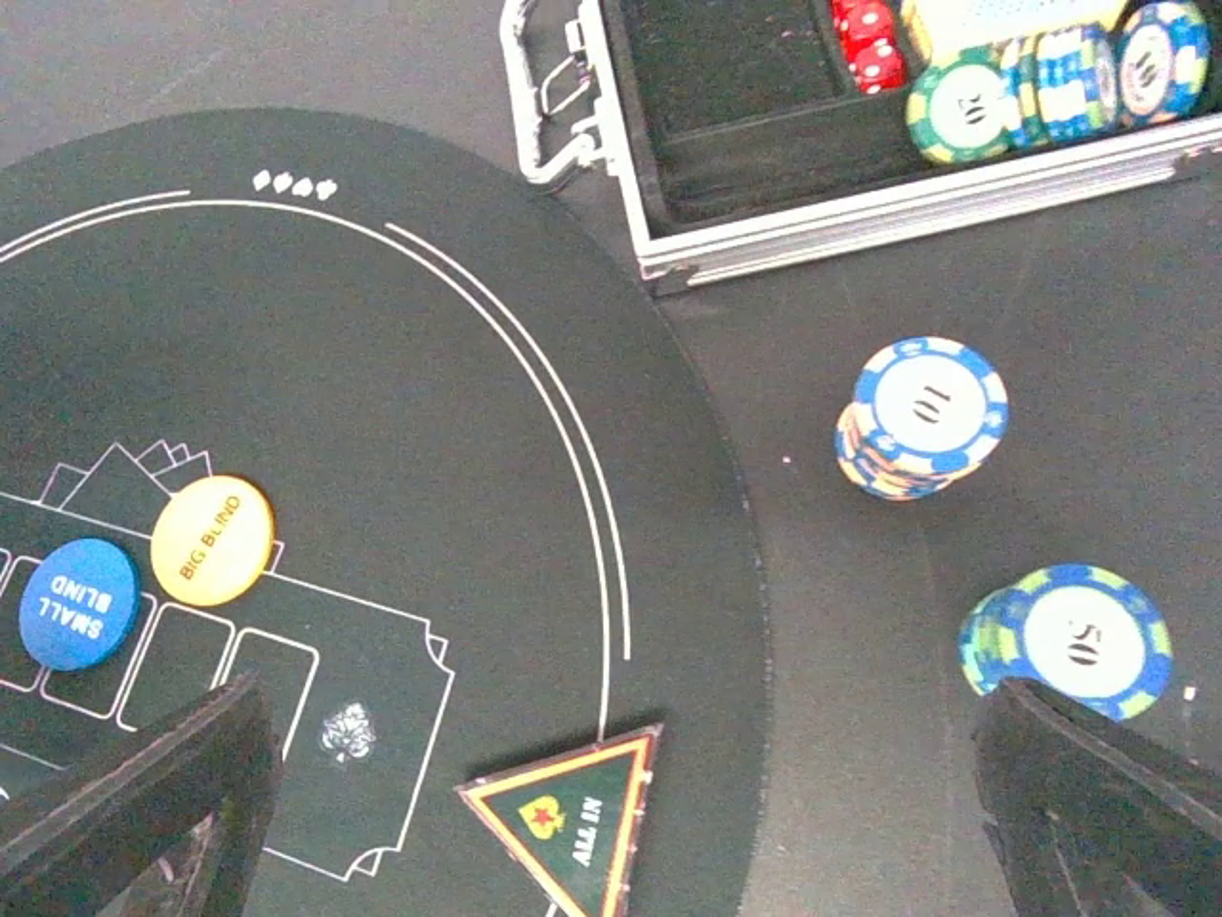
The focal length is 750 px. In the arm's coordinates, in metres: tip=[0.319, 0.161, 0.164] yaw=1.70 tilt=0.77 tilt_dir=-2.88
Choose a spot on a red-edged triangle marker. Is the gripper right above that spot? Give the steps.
Red-edged triangle marker: pixel (575, 812)
Where the gripper would land: (683, 707)
Error right in the picture ≈ -0.033 m
Error up in the picture ≈ -0.031 m
Picture right, in the arm's axes = (cos(yaw), sin(yaw)) = (cos(1.70), sin(1.70)) = (-0.129, 0.992)
Picture up, in the arm's axes = (-sin(yaw), cos(yaw)) = (-0.992, -0.129)
Move = error right × picture right + error up × picture up = -0.033 × (-0.129, 0.992) + (-0.031) × (-0.992, -0.129) = (0.035, -0.029) m
Goal = tip + move = (0.319, 0.161) + (0.035, -0.029) = (0.354, 0.132) m
Distance to move = √(0.035² + (-0.029)²) = 0.045 m
Lined up (within 0.02 m)? 0.045 ≥ 0.02, so no
